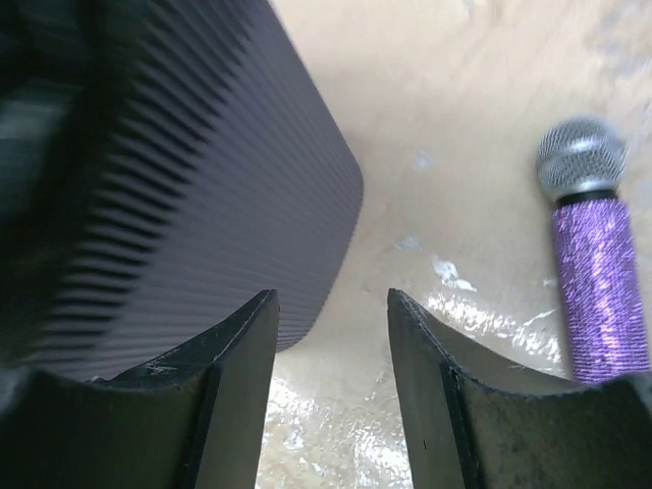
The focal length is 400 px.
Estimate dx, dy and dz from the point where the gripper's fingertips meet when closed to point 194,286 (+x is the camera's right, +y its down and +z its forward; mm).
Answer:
(-52, -4, 3)

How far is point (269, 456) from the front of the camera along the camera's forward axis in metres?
0.319

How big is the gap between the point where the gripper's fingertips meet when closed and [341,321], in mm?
177

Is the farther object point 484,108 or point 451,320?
point 484,108

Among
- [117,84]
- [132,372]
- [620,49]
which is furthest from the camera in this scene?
[620,49]

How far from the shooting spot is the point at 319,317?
0.330 m

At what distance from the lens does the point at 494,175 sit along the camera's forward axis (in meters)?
0.303

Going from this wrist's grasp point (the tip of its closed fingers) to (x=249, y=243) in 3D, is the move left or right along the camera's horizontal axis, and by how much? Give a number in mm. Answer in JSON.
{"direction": "left", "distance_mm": 36}

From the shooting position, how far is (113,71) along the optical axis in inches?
3.88

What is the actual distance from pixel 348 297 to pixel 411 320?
0.709 feet

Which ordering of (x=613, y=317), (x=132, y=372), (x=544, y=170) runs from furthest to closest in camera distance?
1. (x=544, y=170)
2. (x=613, y=317)
3. (x=132, y=372)

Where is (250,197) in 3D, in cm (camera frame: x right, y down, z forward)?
(-3.5, -2.2, 16.6)

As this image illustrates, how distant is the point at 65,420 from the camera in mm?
39

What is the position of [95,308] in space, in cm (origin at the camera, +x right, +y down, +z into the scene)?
(-6.8, 1.6, 11.3)

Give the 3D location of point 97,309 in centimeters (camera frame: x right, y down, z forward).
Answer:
(-6.8, 1.7, 11.4)

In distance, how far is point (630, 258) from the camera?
0.764 feet

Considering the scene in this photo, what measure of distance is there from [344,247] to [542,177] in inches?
5.87

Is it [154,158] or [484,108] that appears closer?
[154,158]

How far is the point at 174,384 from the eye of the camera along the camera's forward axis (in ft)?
0.205

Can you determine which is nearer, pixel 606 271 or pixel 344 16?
pixel 606 271

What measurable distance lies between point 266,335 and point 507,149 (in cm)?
25.7

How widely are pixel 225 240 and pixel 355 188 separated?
0.533ft

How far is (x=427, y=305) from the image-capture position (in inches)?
11.86

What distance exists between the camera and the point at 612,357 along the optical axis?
0.746ft

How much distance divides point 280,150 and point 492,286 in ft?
0.626

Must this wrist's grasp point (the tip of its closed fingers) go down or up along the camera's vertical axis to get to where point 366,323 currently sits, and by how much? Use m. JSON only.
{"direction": "down", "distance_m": 0.039}

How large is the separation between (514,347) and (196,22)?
26.6cm
